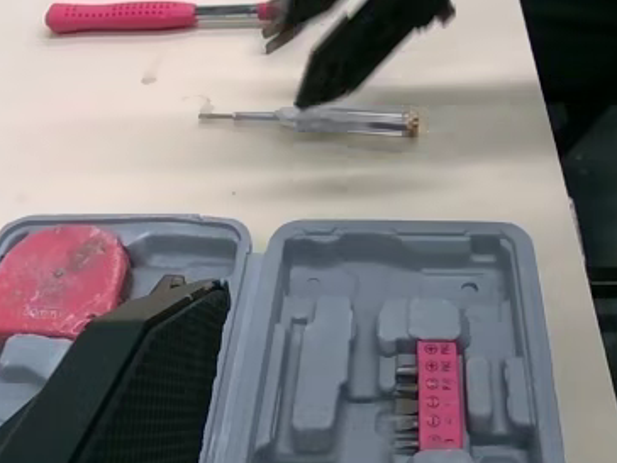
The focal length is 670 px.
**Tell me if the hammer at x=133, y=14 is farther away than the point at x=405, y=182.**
Yes.

